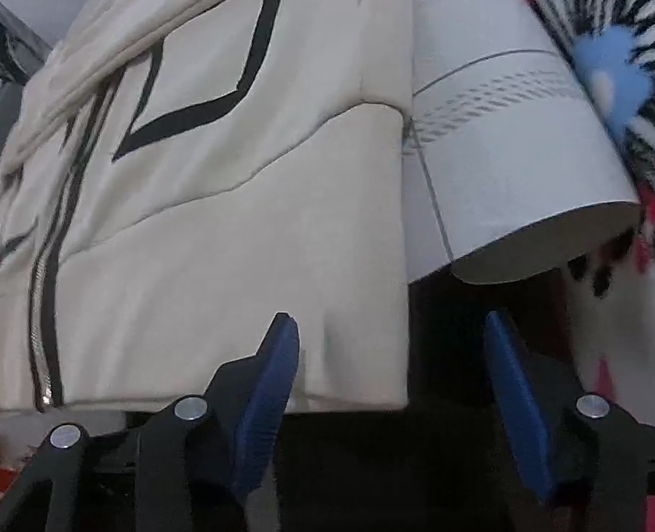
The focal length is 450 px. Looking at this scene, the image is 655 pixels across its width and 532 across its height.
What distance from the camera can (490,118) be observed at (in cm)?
11.9

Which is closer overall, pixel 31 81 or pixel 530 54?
pixel 530 54

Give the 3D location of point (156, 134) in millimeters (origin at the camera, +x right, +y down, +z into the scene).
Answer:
(-101, -73, 239)

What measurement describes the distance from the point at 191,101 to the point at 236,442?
0.679ft

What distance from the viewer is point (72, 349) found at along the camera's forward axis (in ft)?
0.694

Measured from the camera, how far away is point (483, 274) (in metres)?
0.124

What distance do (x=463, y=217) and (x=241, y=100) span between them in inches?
5.43

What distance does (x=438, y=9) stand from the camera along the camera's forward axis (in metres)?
0.150

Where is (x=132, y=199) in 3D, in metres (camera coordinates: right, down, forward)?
(-0.105, -0.033, 0.223)

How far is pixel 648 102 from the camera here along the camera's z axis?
3.74 inches

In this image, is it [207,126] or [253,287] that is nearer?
[253,287]

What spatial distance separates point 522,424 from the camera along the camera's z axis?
0.079m

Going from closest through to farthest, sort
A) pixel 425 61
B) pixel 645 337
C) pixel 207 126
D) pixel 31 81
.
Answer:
pixel 645 337 < pixel 425 61 < pixel 207 126 < pixel 31 81

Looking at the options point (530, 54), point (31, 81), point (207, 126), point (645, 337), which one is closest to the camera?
point (645, 337)

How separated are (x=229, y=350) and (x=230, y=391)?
0.069 metres

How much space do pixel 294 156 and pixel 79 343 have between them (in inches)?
6.00

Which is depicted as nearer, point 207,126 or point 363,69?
point 363,69

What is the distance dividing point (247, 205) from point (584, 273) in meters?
0.126

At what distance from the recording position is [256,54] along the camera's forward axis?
0.712 ft

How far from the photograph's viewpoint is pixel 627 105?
0.335 ft

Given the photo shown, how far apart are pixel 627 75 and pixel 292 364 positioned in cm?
12.6

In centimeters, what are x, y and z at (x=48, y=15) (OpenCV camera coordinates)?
(-128.8, -103.0, 147.1)

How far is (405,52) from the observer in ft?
0.449
